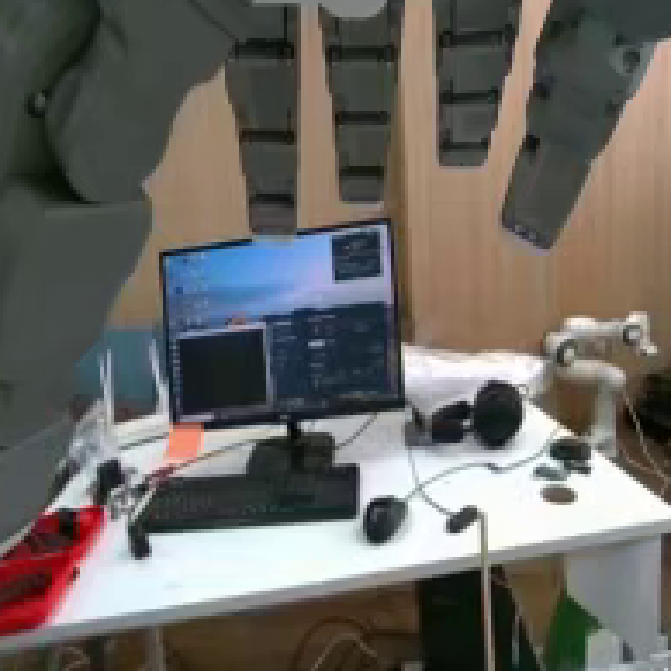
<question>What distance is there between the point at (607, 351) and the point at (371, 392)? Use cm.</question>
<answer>About 244.2 centimeters.</answer>
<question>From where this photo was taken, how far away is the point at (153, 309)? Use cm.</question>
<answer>That's 276.7 centimeters.</answer>
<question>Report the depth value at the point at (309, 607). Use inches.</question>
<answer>Close to 75.5 inches.</answer>
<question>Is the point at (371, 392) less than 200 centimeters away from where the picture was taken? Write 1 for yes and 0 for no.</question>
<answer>1</answer>
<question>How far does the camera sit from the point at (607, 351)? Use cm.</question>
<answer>About 293.1 centimeters.</answer>
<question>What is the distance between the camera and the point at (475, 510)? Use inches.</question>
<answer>33.1 inches.</answer>
